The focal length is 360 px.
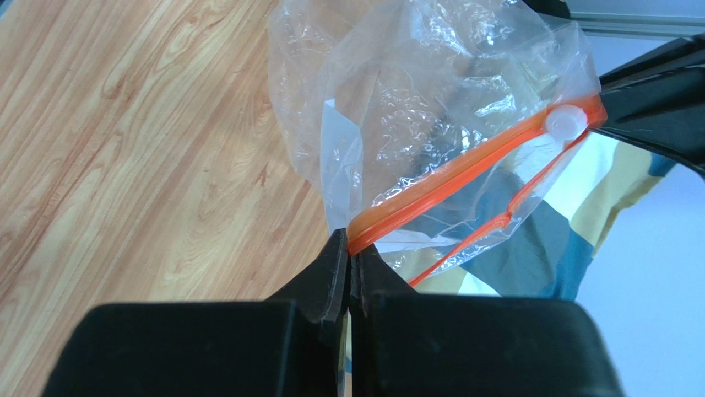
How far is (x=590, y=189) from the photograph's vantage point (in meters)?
0.532

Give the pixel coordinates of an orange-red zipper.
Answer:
(463,177)

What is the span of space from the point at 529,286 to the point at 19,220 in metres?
0.566

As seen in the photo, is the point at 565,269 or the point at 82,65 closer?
the point at 82,65

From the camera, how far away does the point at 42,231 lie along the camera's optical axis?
0.218 meters

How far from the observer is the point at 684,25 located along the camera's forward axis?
0.657 m

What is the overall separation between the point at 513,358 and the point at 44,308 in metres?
0.302

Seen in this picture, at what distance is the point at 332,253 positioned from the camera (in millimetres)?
114

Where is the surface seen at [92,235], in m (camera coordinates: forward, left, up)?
(0.241, 0.175, -0.026)

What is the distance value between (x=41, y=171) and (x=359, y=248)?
0.680ft

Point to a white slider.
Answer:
(567, 122)

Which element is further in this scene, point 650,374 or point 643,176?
point 643,176

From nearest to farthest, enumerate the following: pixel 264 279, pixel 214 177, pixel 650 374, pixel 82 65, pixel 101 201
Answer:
pixel 82 65 → pixel 101 201 → pixel 214 177 → pixel 264 279 → pixel 650 374

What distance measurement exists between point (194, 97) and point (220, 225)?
115 mm

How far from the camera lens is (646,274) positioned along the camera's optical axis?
541mm

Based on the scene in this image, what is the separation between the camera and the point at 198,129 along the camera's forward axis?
27.4 cm

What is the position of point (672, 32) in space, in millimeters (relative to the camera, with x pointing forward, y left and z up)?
(667, -614, 312)

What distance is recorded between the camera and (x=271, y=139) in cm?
33.4

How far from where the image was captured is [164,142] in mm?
258
